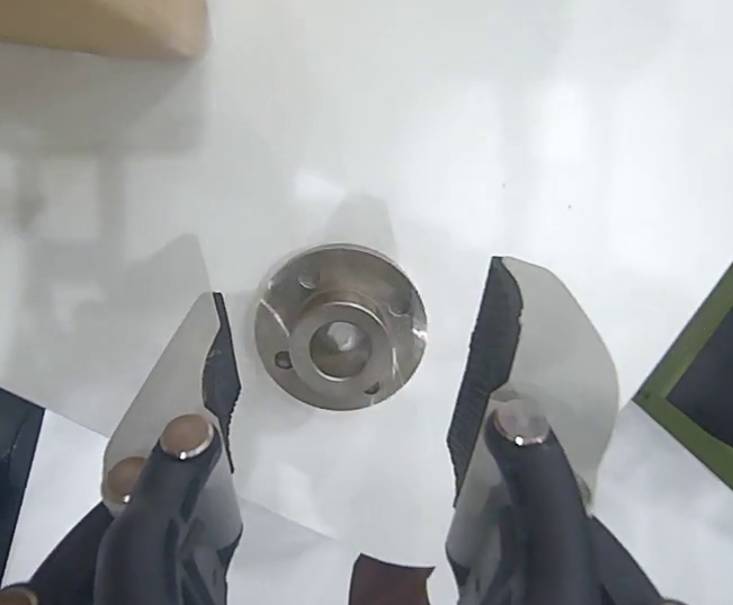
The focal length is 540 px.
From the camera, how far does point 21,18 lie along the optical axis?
0.374 ft

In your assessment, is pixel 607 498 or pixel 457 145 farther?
pixel 607 498

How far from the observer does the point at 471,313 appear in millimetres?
179

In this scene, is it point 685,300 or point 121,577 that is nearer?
point 121,577

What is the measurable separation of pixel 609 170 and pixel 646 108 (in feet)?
0.068

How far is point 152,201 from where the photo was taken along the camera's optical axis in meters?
0.166

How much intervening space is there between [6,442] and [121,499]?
0.663 m

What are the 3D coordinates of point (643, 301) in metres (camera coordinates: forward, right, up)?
(0.179, 0.091, 0.000)

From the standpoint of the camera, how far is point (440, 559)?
0.209 meters

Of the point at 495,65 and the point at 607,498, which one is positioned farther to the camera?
the point at 607,498

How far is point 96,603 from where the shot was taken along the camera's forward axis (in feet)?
0.216

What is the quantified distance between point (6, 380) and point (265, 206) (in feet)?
0.365

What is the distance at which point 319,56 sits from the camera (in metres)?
0.154

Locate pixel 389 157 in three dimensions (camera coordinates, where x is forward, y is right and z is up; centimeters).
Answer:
(16.3, 0.6, 4.4)

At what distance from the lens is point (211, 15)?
15.1 cm

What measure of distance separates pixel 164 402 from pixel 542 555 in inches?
2.68

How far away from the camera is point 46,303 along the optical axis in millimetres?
176

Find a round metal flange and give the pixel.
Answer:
(339, 340)
